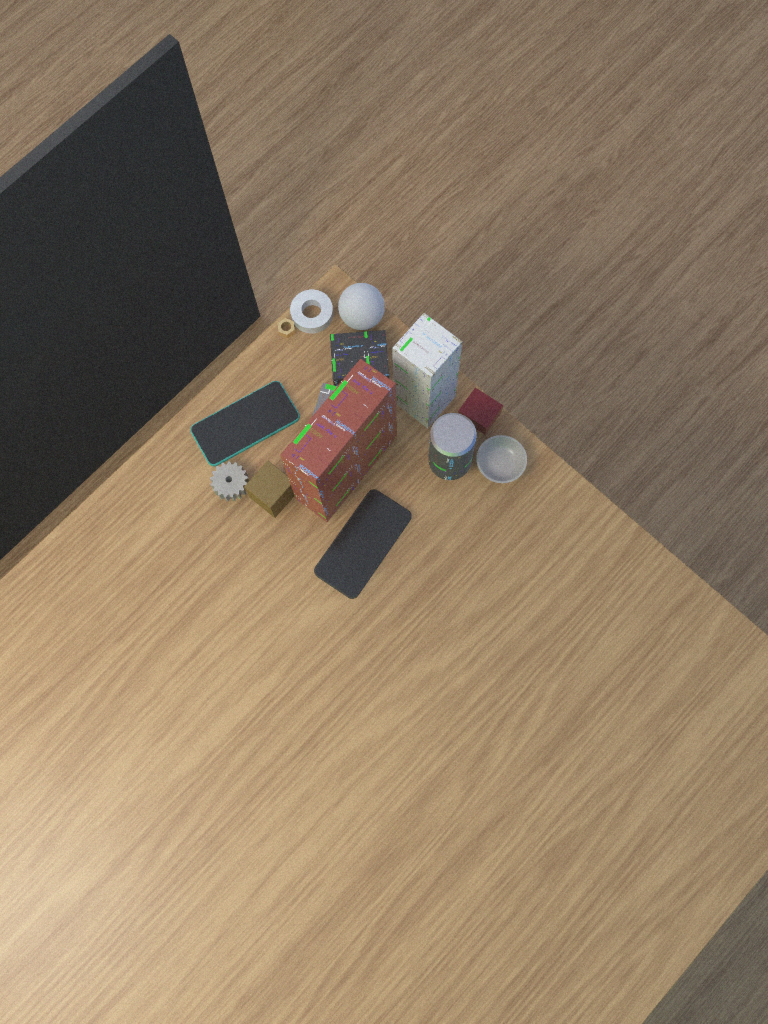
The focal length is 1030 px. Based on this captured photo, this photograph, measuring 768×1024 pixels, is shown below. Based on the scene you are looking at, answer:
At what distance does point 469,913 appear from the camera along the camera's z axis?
4.612ft

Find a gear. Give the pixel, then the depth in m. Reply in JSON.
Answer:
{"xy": [227, 476], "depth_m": 1.556}

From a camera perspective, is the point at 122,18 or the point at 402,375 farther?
the point at 122,18

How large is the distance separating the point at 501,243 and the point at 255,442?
105.9 centimetres

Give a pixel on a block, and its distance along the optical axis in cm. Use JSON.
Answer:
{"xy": [481, 410], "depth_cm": 156.9}

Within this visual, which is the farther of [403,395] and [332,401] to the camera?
[403,395]

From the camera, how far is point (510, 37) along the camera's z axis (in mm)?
2533

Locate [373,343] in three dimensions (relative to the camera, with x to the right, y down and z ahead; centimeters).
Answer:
(-1.6, -26.3, 160.5)

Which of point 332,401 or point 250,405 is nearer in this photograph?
point 332,401

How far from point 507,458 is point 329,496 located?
0.294 meters

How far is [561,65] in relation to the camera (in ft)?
8.230

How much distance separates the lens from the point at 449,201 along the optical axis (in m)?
2.414

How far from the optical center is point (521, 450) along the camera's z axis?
5.127 ft

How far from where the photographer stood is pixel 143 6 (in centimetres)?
257.8

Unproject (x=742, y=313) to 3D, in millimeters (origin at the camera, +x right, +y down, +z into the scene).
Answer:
(811, -449, 2324)

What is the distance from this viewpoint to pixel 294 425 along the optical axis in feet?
5.251

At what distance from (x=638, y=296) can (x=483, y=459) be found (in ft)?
3.184

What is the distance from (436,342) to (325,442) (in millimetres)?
211

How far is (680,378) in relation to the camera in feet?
7.494
